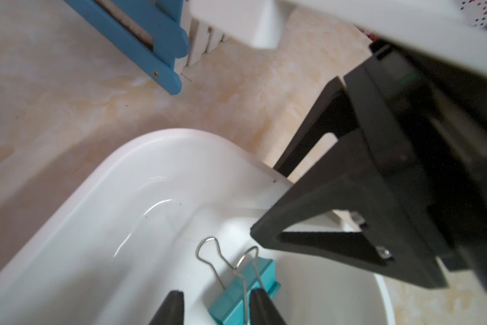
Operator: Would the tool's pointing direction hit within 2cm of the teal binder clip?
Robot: no
